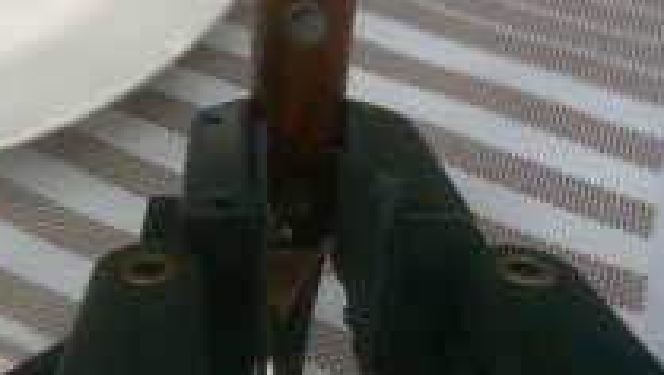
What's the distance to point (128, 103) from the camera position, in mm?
Depth: 204 millimeters.

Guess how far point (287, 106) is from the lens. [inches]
3.5 inches or so.

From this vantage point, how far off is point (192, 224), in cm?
I'd estimate 7.2 centimeters.

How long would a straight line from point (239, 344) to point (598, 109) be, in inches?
Around 6.8 inches.

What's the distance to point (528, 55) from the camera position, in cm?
Estimated at 22.8 centimeters.

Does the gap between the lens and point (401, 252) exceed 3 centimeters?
Yes

